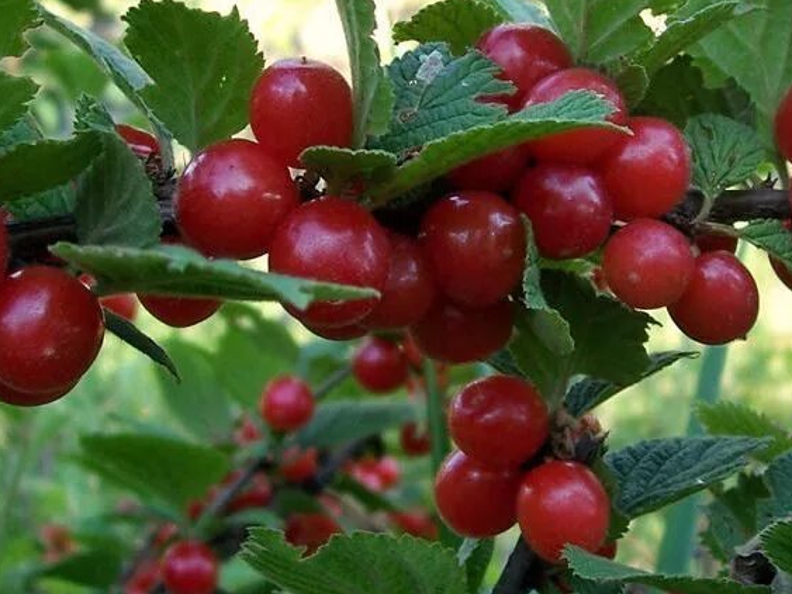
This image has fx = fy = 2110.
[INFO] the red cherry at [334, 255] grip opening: 1 cm.
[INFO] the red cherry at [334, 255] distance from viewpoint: 21 cm.
